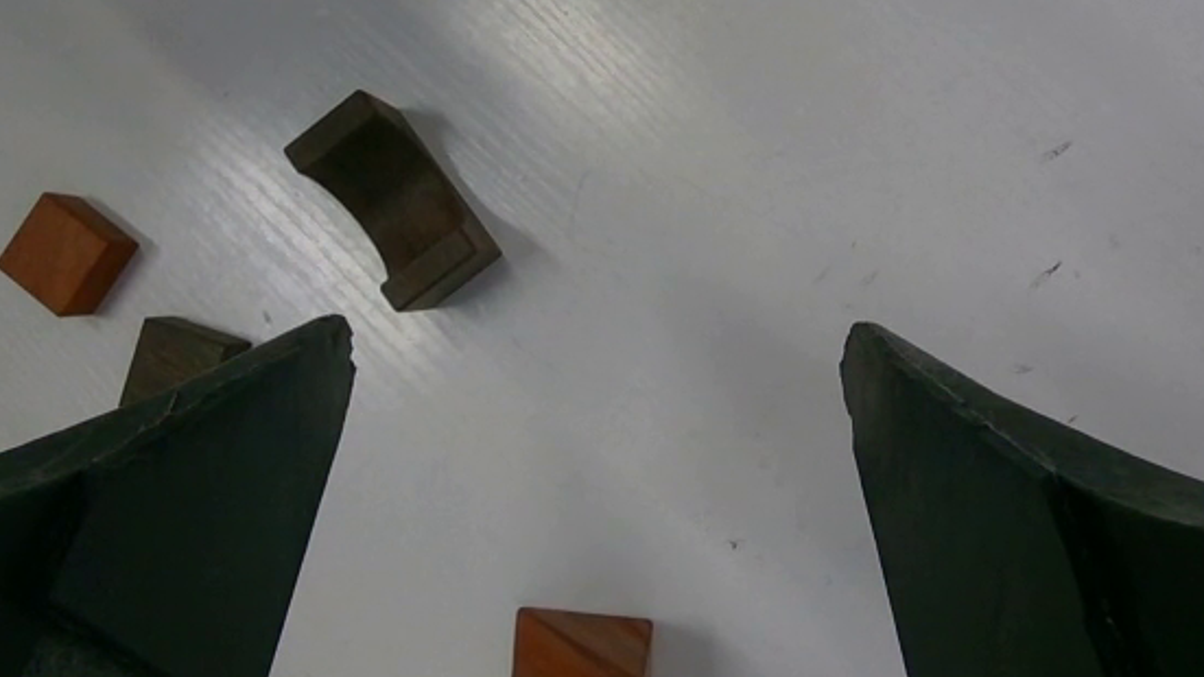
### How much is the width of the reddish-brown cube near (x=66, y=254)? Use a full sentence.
Side to side, the width of the reddish-brown cube near (x=66, y=254) is about 33 mm.

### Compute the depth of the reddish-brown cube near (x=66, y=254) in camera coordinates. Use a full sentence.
From where the picture was taken, the reddish-brown cube near (x=66, y=254) is about 270 mm away.

